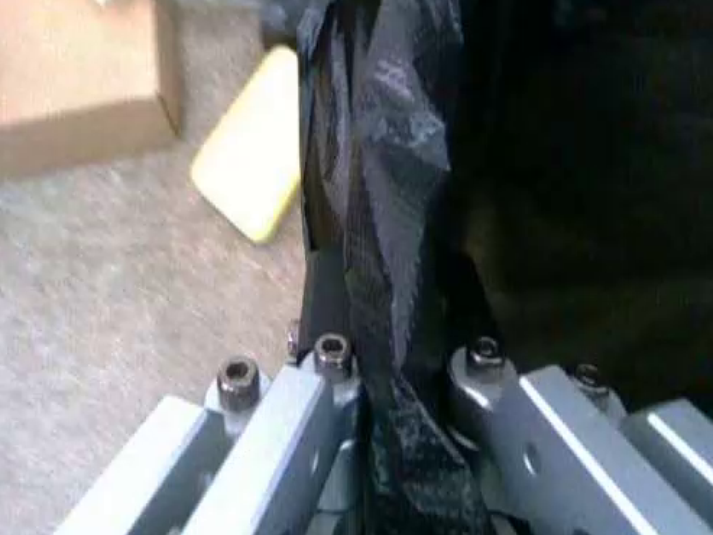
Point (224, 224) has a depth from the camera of thirty-seven centimetres.
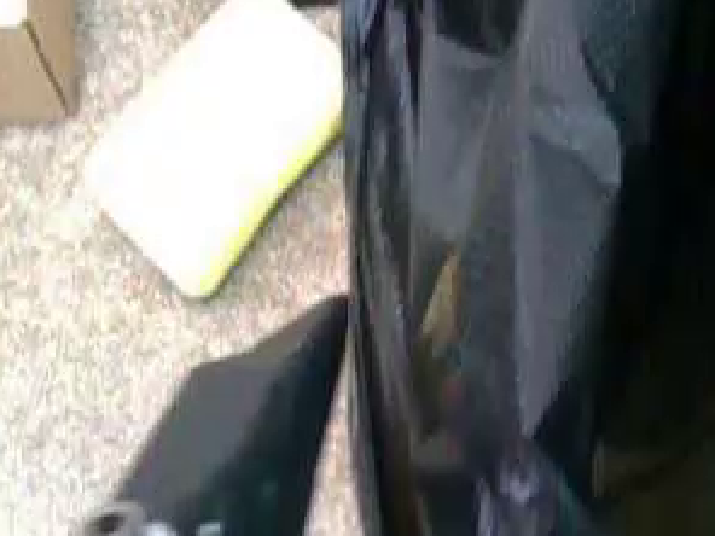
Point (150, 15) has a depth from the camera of forty-three centimetres.
